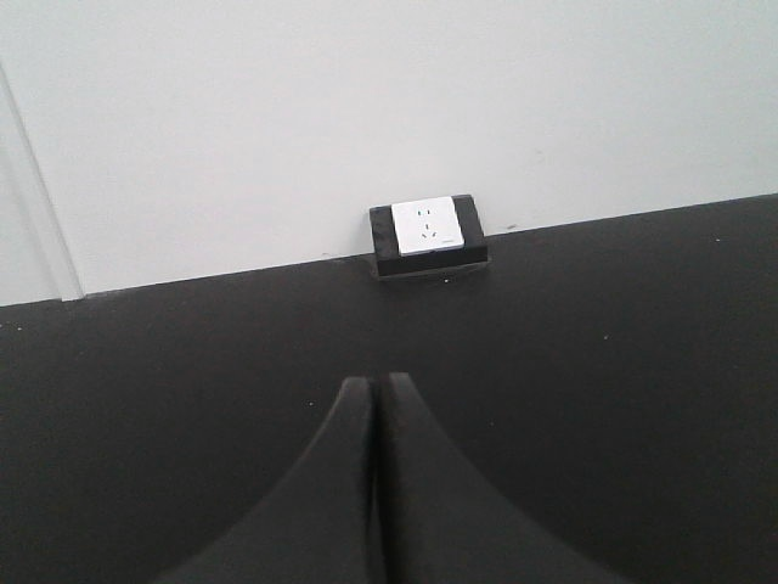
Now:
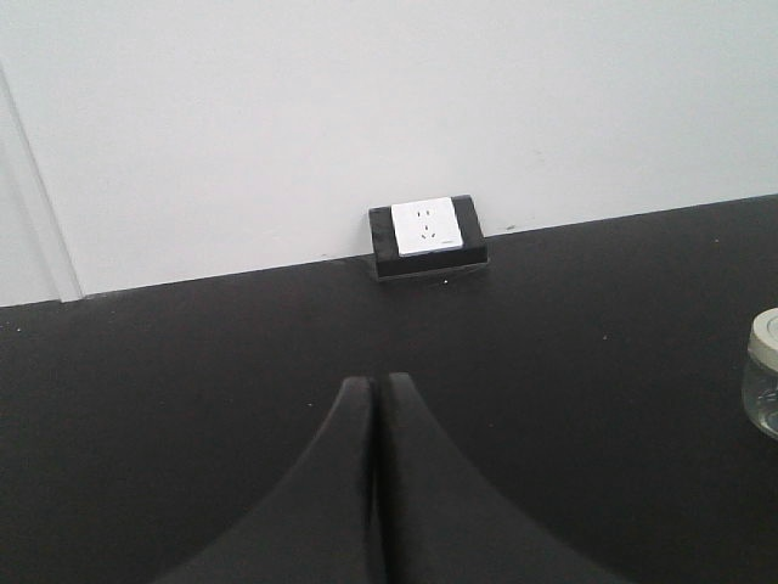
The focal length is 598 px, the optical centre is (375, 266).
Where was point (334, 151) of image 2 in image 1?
[335, 150]
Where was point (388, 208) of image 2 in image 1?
[388, 207]
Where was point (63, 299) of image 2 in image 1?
[64, 299]
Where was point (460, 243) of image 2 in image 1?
[460, 243]
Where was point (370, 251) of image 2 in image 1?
[370, 250]
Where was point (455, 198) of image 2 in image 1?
[455, 198]
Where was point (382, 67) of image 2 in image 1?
[382, 66]
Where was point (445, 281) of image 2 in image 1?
[445, 281]
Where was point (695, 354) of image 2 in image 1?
[696, 354]
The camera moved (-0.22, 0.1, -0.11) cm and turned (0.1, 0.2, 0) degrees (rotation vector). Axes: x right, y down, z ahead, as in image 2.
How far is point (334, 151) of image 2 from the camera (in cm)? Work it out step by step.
Same point in image 1: (335, 150)
Lens distortion: small
Without the rotation = (335, 150) rotated by (-0.1, -0.2, 0) degrees = (333, 151)
Disparity in x = 333 - 334 = -1 px, too small to triangulate
Depth ~ 79.6 cm
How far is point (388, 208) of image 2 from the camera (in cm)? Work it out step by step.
Same point in image 1: (388, 207)
Lens distortion: small
Without the rotation = (388, 207) rotated by (-0.1, -0.2, 0) degrees = (386, 208)
Disparity in x = 386 - 388 = -2 px, too small to triangulate
Depth ~ 81.3 cm
